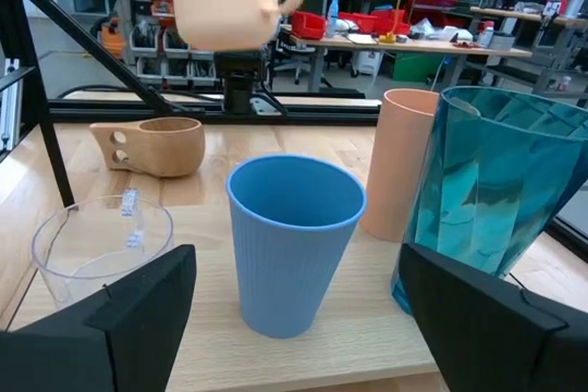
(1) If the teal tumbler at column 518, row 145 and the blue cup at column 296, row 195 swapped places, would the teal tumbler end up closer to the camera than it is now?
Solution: no
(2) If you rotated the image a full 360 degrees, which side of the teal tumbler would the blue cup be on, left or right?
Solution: left
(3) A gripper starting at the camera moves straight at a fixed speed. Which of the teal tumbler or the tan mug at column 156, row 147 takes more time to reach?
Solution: the tan mug
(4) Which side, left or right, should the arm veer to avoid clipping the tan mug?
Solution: right
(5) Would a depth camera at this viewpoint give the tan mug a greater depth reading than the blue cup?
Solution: yes
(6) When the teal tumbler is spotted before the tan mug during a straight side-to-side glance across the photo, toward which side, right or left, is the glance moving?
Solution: left
